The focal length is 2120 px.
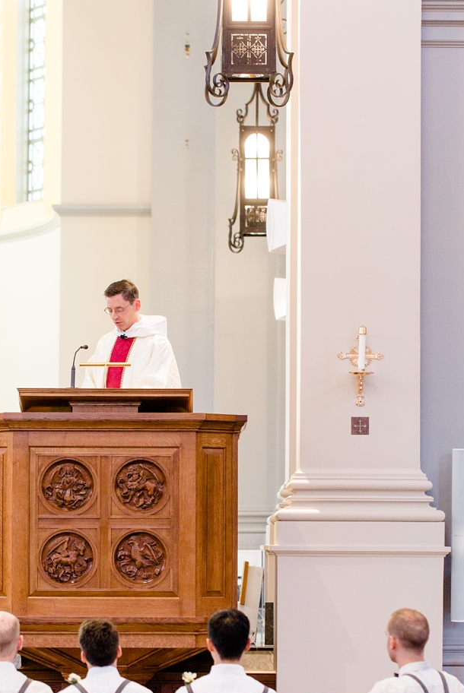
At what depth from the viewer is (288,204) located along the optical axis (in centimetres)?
1494

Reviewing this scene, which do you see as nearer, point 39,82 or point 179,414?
point 179,414

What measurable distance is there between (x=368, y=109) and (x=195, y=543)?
2922 millimetres

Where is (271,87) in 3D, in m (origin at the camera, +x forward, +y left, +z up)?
(12.39, -0.23, 1.51)

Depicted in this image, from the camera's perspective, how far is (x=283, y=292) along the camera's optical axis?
21.6 m

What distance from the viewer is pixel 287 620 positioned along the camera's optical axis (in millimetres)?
10817

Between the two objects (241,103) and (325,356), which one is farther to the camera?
(241,103)

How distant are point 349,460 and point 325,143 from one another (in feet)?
5.70

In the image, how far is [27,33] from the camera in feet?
107

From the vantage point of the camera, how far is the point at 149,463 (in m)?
10.1

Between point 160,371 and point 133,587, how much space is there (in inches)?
116

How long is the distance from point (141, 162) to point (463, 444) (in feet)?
50.9

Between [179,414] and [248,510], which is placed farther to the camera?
[248,510]

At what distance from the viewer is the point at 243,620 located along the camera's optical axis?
290 inches

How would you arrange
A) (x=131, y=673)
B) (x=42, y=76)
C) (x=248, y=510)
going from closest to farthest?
(x=131, y=673), (x=248, y=510), (x=42, y=76)

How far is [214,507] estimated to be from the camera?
1019 cm

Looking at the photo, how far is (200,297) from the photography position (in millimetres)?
25622

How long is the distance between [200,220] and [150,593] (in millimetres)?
16090

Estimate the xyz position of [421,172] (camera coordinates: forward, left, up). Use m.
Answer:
(11.92, -1.07, 0.98)

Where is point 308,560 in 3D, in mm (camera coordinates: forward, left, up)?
(10966, -395, -1108)

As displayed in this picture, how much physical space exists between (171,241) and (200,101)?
70.7 inches

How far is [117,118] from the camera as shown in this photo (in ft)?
88.4

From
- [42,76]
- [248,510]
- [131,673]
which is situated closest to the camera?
[131,673]
